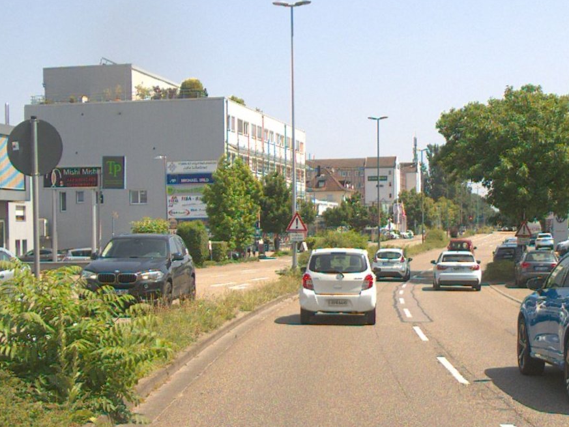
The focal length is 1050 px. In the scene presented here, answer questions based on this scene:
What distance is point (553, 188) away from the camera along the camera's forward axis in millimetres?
52565

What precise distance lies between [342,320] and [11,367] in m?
13.7

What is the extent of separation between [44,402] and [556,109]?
41.5m

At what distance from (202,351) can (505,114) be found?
33651mm

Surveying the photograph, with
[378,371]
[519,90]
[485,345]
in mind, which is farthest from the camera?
[519,90]

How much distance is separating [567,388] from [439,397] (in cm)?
171

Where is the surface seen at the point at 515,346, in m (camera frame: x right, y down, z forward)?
(3.70, 2.02, 16.70)

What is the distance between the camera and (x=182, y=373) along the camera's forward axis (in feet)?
42.1

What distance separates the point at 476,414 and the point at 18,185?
162ft

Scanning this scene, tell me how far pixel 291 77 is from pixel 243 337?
23473 mm

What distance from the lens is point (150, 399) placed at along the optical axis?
1066 centimetres

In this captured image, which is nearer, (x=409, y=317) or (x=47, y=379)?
(x=47, y=379)

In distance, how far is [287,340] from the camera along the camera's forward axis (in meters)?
17.6

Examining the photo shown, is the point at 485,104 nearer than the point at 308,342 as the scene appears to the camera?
No

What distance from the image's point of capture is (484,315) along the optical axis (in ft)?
79.2

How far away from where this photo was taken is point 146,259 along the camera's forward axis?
23.5 m

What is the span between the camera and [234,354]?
15.2 meters

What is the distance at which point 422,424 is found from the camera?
9.14m

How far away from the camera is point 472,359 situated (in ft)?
48.4

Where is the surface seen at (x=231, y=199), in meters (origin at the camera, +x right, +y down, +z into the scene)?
(-3.94, -1.01, 79.24)

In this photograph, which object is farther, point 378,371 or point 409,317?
point 409,317

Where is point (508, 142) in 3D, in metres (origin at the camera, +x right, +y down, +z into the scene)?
(9.88, -2.97, 46.19)

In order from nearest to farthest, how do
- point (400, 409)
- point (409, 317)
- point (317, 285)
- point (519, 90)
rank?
1. point (400, 409)
2. point (317, 285)
3. point (409, 317)
4. point (519, 90)
